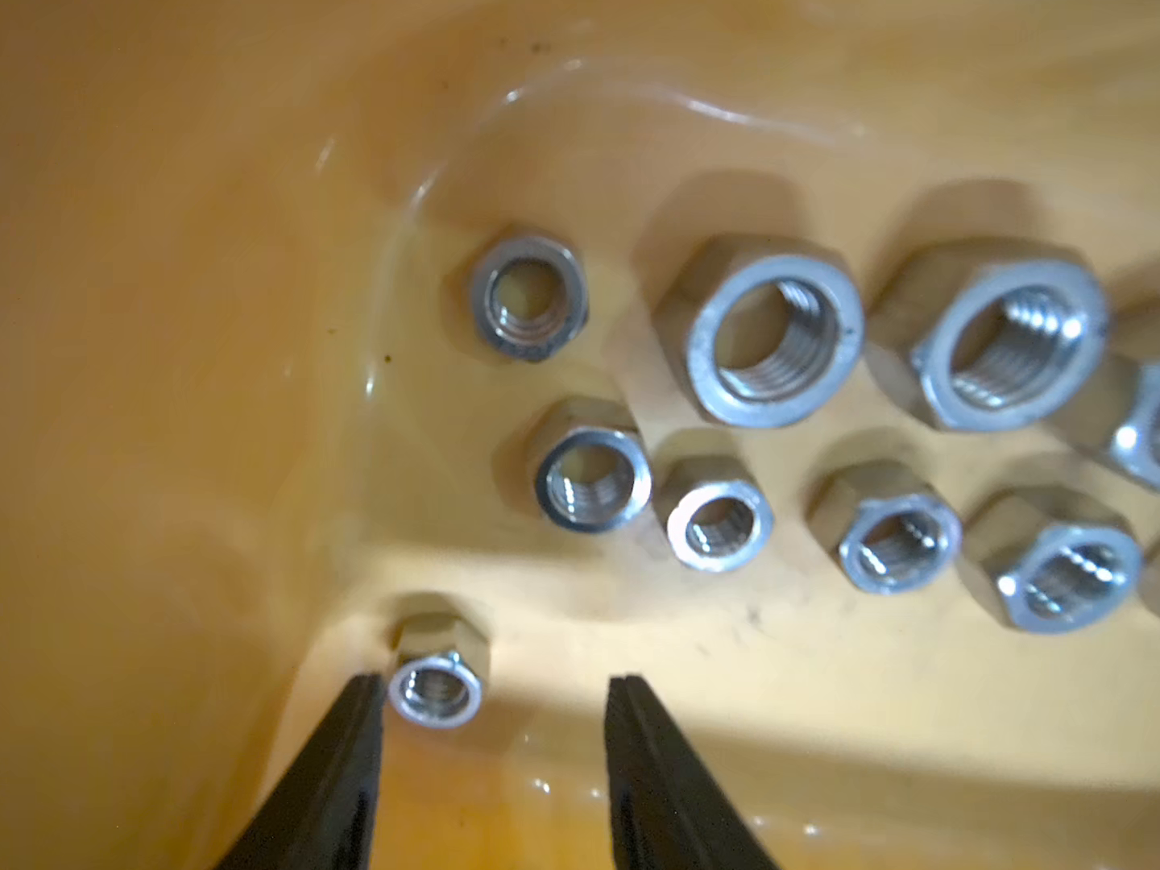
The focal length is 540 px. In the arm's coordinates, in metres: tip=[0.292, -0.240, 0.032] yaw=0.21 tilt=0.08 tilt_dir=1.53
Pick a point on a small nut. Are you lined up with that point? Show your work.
Small nut: at (1054, 556)
Spot straight below the gripper: (501, 636)
Gap right in the picture ≈ 0.095 m
Gap up in the picture ≈ 0.024 m
Picture right, in the arm's axes = (cos(yaw), sin(yaw)) = (cos(0.21), sin(0.21)) = (0.978, 0.208)
Picture up, in the arm's axes = (-sin(yaw), cos(yaw)) = (-0.208, 0.978)
Move = gap right × picture right + gap up × picture up = 0.095 × (0.978, 0.208) + 0.024 × (-0.208, 0.978) = (0.088, 0.043) m
Goal = tip + move = (0.292, -0.240) + (0.088, 0.043) = (0.380, -0.197) m
Distance to move = √(0.088² + 0.043²) = 0.098 m
Lined up (within 0.02 m)? 0.098 ≥ 0.02, so no
